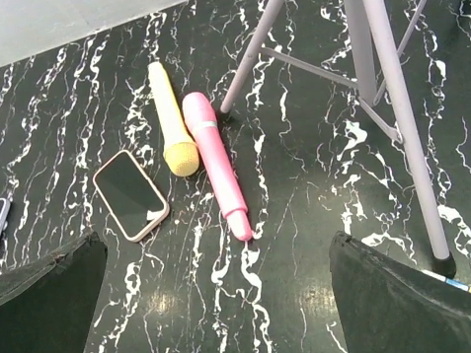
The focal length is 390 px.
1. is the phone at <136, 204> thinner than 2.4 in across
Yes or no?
no
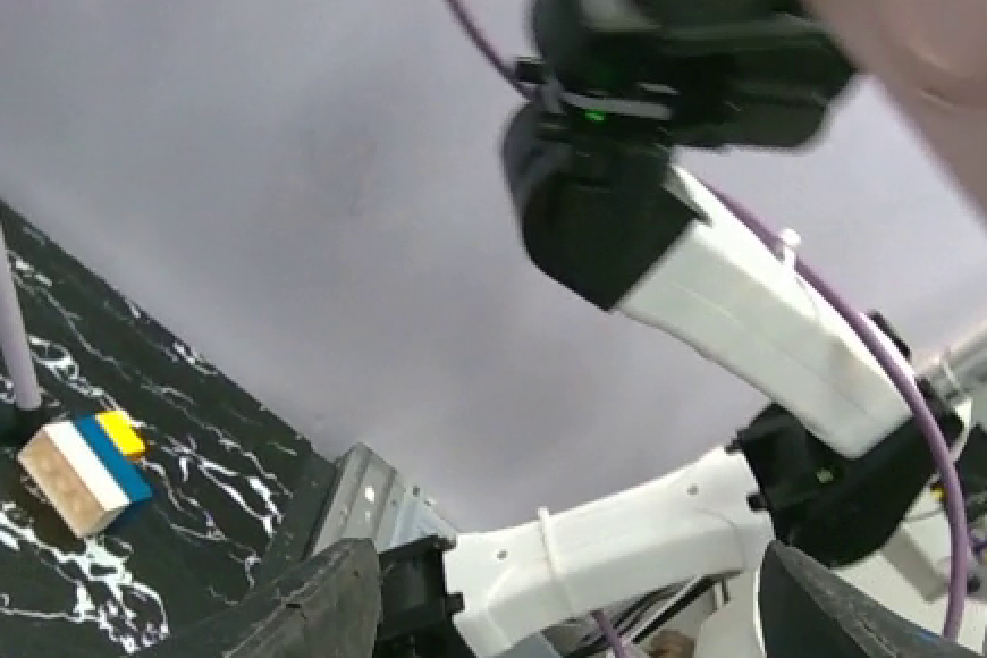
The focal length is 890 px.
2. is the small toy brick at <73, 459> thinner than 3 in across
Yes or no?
yes
